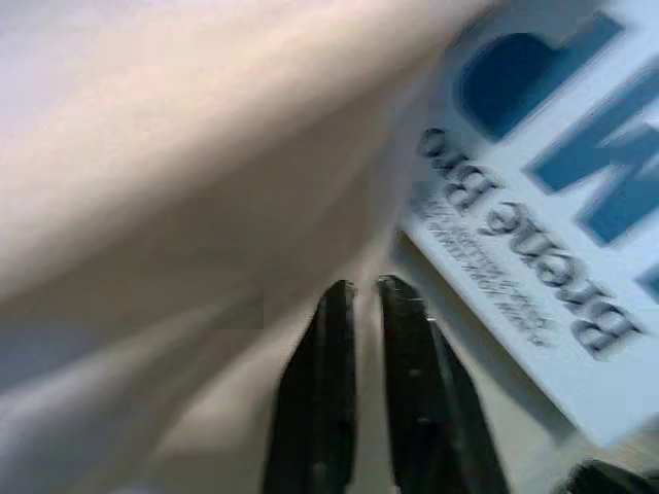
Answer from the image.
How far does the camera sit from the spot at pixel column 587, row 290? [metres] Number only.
0.104
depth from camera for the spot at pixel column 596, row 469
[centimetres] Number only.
11.1
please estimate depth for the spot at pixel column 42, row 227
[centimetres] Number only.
9.2
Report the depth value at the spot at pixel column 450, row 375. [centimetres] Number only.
7.5
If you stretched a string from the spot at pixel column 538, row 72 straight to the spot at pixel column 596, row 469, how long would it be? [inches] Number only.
4.1
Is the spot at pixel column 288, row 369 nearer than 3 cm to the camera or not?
No.
